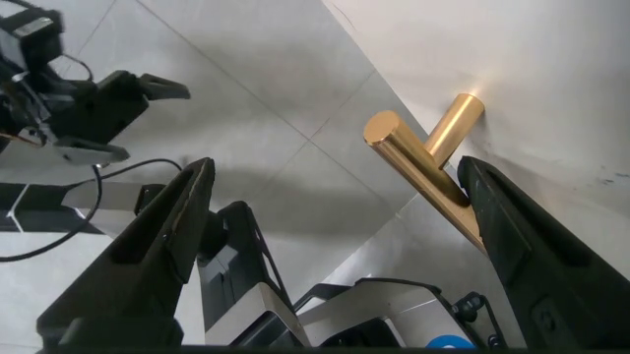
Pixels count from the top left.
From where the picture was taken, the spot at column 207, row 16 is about 480 mm away.
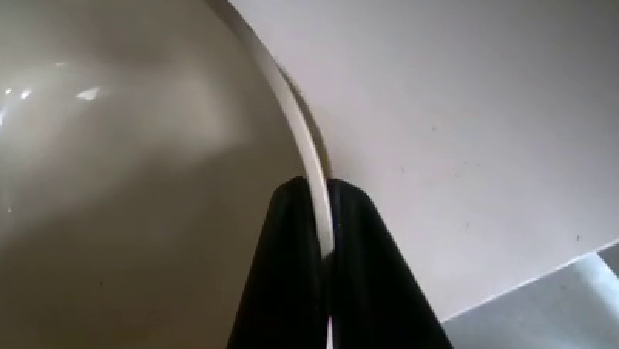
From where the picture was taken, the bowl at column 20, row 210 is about 166 mm away.
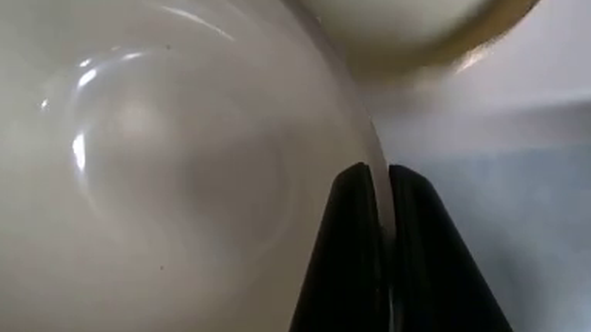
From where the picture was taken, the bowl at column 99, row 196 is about 193 mm away.
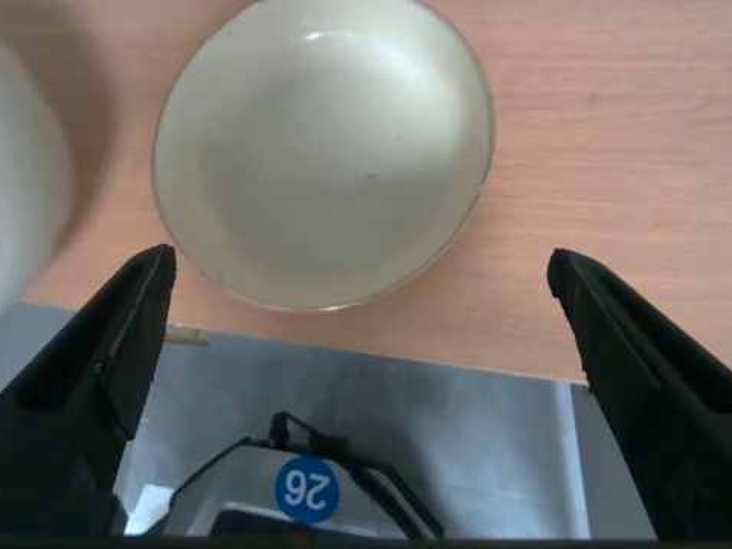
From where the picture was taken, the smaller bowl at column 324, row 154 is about 230 mm away.
